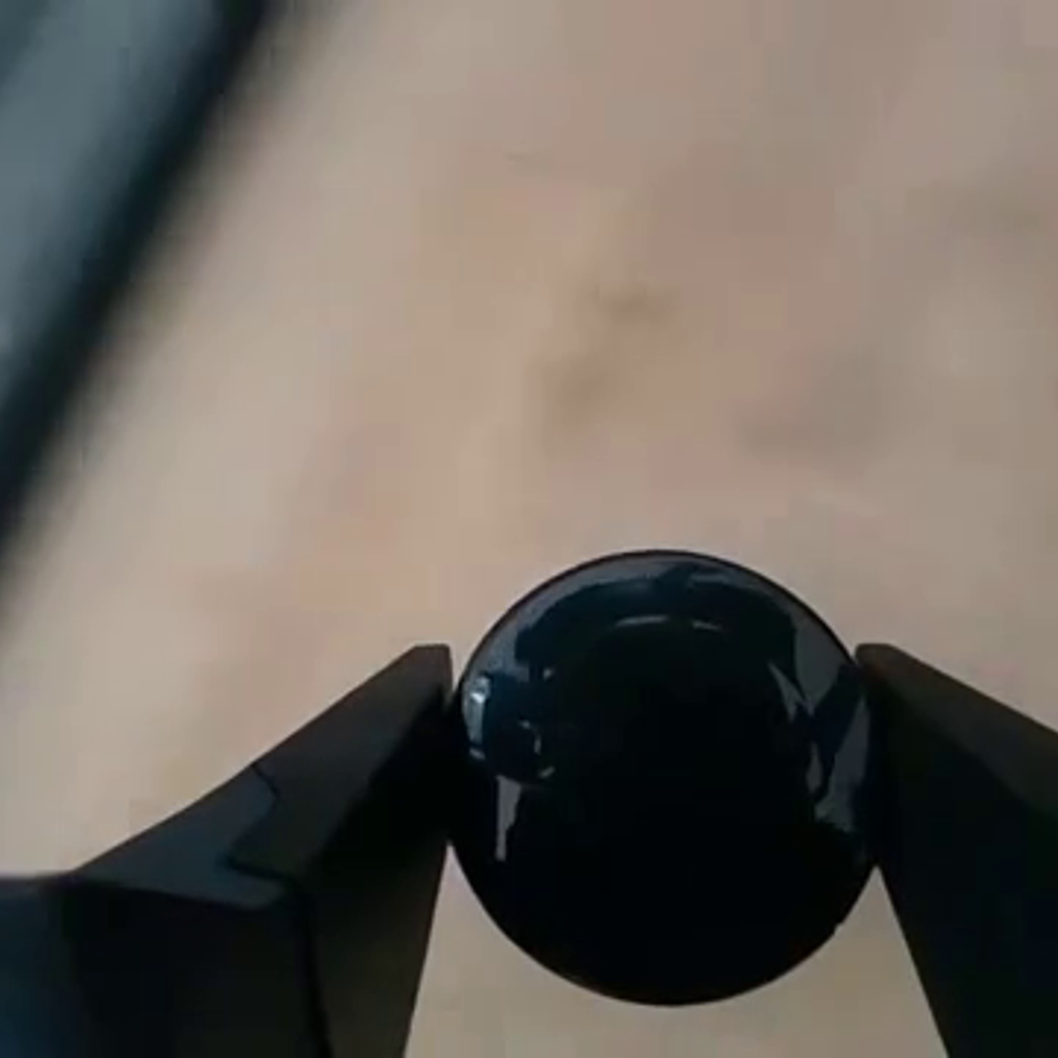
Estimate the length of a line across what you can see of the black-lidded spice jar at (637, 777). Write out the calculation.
Physical size ~ 3.9 cm
Endpoints: (456, 777), (868, 777)
Size in pixels = 868 - 456 = 412 px
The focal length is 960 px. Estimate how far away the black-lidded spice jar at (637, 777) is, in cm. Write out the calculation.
Depth = focal length * physical size / size in pixels = 960 * 3.9 / 412 = 9.1 cm
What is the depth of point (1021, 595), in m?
0.208
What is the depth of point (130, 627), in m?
0.240
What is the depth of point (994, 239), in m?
0.226
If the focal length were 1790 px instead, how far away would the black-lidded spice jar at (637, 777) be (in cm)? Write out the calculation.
Depth = focal length * physical size / size in pixels = 1790 * 3.9 / 412 = 16.9 cm
